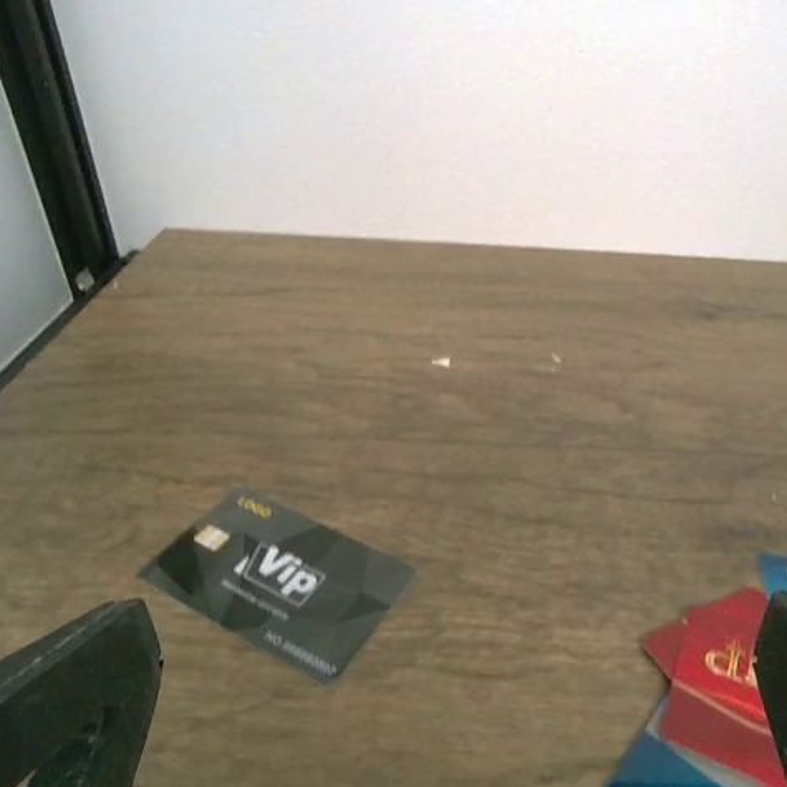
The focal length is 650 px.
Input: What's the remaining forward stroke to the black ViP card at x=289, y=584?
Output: The forward offset of the black ViP card at x=289, y=584 from the gripper's fingertips along the approach axis is 10.9 cm.
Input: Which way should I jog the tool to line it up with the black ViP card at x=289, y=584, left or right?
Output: Horizontally, the black ViP card at x=289, y=584 is offset from the gripper to the left.
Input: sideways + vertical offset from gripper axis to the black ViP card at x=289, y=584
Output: The alignment correction needed for the black ViP card at x=289, y=584 in the gripper frame is 5.8 cm to the left and 8.3 cm down.
